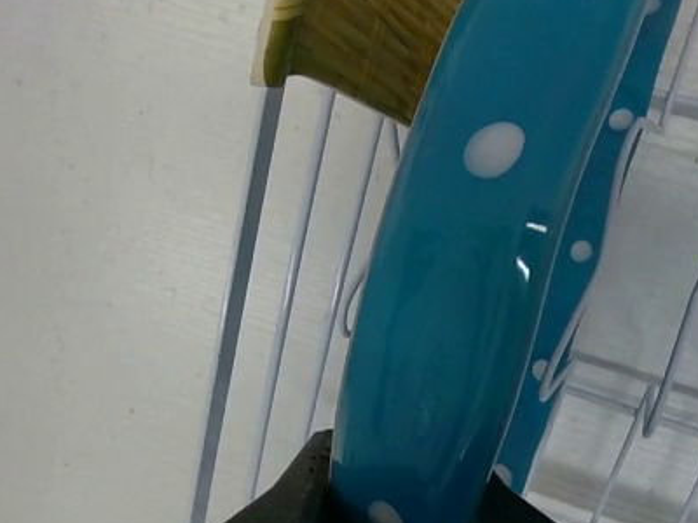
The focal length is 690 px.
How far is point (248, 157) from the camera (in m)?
0.292
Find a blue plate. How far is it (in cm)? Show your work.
Pixel: (538, 42)
Endpoints: (375, 251), (541, 304)
Size in pixels = sqrt((541 - 375)**2 + (304 - 251)**2) = 174 px
True size ~ 2.5 cm
Distance = focal length * true size / size in pixels = 690 * 2.5 / 174 = 9.9 cm
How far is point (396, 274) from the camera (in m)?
0.098
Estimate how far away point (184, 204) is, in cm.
30.5
